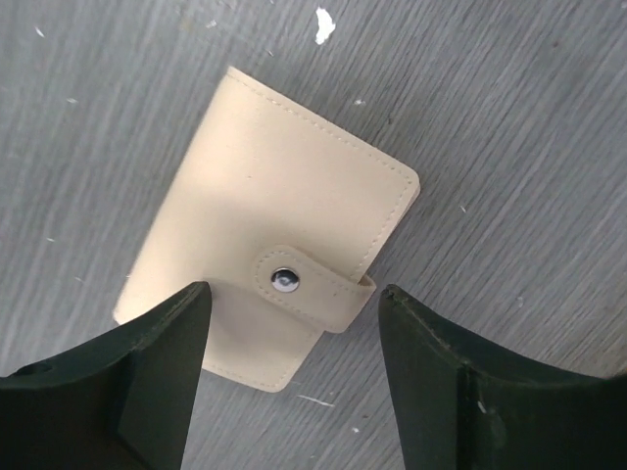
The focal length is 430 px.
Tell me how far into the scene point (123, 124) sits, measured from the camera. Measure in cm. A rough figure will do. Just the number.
15

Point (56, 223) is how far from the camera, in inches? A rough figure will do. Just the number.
6

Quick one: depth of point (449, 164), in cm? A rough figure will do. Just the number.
15

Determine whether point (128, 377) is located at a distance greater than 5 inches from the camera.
no

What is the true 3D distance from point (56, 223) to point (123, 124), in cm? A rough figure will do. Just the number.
5

